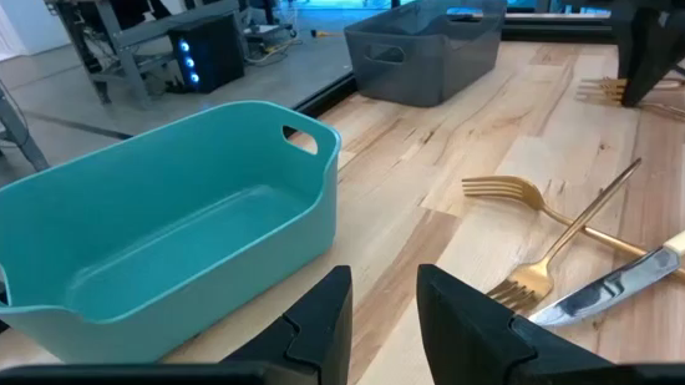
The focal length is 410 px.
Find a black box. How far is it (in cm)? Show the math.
Position in the image: (206, 40)
Opposite edges: (180, 63), (239, 45)
Apparent size = sqrt((239 - 180)^2 + (63 - 45)^2) = 62 px
Real size: about 50.3 cm
Depth = focal length * real size / apparent size = 410 * 50.3 / 62 = 332.6 cm
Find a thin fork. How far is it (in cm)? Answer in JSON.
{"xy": [526, 285], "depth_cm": 24.2}
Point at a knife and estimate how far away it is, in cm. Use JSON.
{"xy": [625, 282], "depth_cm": 22.1}
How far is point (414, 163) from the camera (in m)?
0.38
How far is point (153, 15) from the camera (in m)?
2.96
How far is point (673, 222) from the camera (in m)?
0.27
